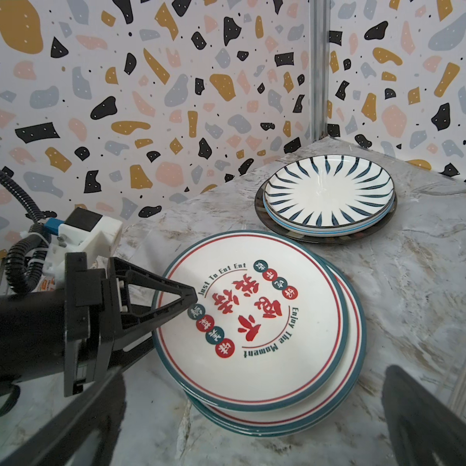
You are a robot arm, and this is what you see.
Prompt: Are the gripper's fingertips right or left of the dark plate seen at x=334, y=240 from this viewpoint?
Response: Left.

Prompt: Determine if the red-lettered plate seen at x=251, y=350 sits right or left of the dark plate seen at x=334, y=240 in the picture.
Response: Left.

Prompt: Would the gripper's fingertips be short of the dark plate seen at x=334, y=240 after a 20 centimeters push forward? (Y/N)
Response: Y.

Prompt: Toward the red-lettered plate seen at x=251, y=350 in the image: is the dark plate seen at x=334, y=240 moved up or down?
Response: Down.

